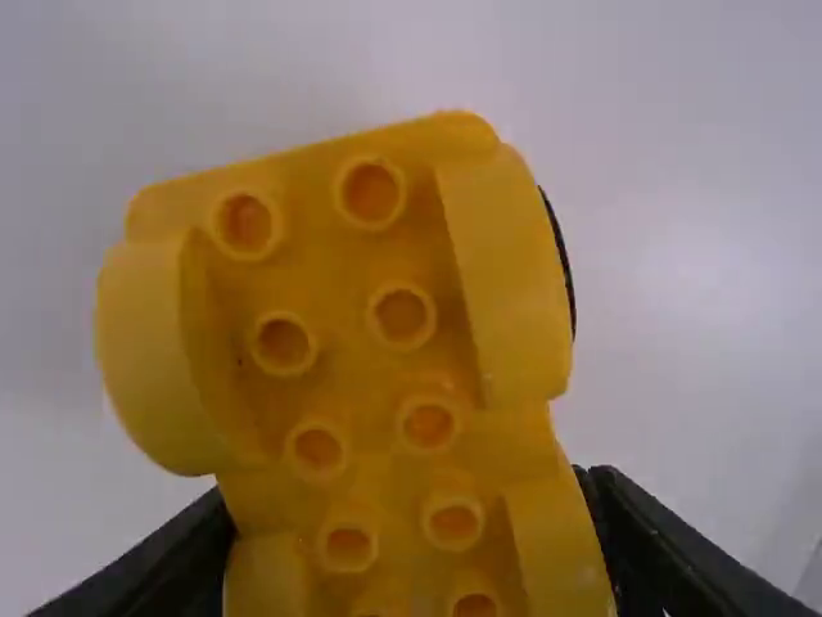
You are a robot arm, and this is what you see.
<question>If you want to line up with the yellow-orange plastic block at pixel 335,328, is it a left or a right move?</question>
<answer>Left.</answer>
